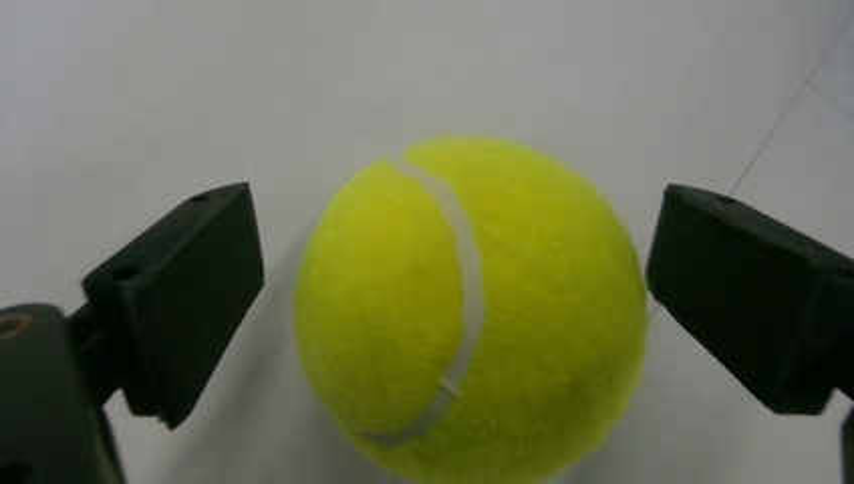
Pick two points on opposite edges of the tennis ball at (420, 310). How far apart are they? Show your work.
Actual span ≈ 5.5 cm
Opposite edges: (295, 310), (643, 310)
Span in pixels = 643 − 295 = 348 px
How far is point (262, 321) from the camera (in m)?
0.11
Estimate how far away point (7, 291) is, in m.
0.11
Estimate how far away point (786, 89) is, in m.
0.14
